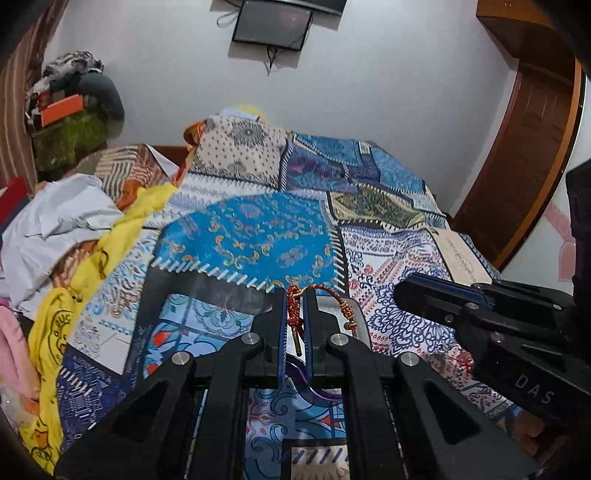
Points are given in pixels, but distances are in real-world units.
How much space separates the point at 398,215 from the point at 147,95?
1.532 metres

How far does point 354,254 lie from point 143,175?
795 millimetres

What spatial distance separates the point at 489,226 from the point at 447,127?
90.8 centimetres

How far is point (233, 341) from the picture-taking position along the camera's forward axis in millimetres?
77

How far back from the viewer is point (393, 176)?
0.708 m

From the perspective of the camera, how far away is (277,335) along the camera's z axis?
0.084 metres

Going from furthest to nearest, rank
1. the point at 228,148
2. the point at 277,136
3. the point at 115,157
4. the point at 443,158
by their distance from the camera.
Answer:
the point at 443,158, the point at 115,157, the point at 277,136, the point at 228,148

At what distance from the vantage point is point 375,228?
35.4 cm

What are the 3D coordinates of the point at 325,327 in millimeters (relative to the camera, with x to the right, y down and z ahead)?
(12, 38, 89)

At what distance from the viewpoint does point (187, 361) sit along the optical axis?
0.211 feet

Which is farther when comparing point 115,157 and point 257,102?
point 257,102

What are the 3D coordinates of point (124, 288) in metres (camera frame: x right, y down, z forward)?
(-0.181, 0.054, 0.184)

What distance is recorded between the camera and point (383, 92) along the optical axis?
1.201 m

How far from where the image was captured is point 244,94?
3.758ft

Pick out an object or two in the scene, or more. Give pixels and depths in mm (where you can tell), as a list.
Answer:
- screen (273, 22)
- wooden door (517, 147)
- patchwork bedspread (251, 240): 268 mm

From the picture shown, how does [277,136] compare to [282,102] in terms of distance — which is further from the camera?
[282,102]

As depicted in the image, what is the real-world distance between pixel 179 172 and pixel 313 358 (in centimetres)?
63.8

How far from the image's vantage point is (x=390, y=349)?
181mm
